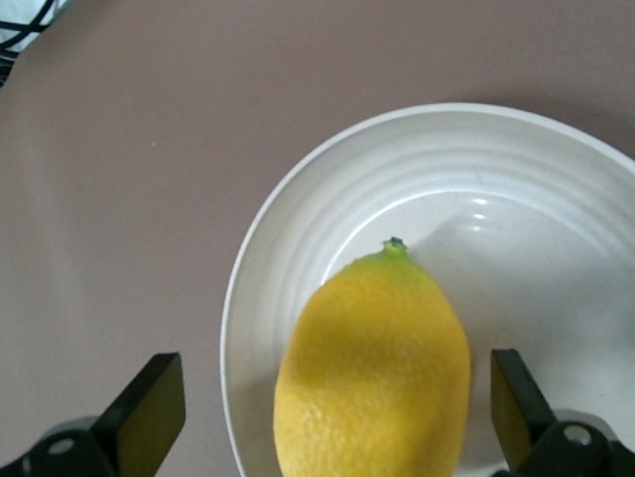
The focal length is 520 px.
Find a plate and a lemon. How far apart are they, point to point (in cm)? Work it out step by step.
Plate: at (566, 257), depth ≈ 17.3 cm
Lemon: at (372, 395), depth ≈ 14.6 cm
Offset across the image ≈ 7.3 cm
Depth offset = 17.3 − 14.6 = 2.7 cm
Straight-line distance = √(offset across the image² + depth offset²) = √(7.3² + 2.7²) = 7.8 cm
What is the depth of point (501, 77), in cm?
19.6
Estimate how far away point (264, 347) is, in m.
0.224
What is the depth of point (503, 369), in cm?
13.5
